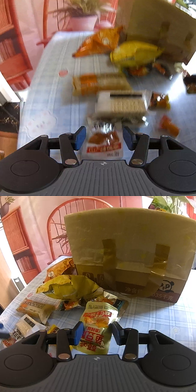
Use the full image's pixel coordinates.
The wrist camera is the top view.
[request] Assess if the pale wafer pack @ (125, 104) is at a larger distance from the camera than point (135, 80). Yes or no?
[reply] No
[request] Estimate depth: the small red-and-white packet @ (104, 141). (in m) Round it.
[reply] 0.17 m
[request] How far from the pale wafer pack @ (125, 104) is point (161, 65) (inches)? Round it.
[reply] 9 in
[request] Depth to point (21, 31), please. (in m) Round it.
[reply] 0.37 m
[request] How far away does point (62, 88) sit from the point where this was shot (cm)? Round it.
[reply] 24 cm
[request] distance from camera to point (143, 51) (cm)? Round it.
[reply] 22 cm
